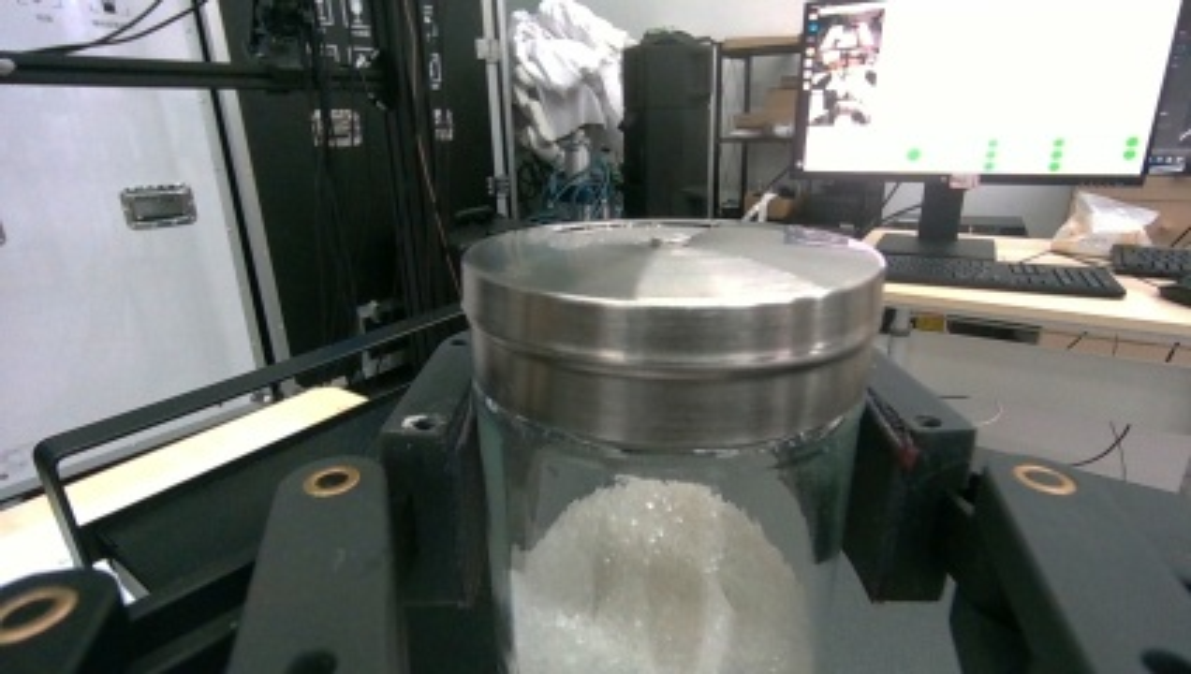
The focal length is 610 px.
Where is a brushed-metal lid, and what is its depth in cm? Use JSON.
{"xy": [672, 335], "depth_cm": 6.0}
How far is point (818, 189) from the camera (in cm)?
270.1
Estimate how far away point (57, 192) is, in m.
1.402
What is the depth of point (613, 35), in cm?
259.9
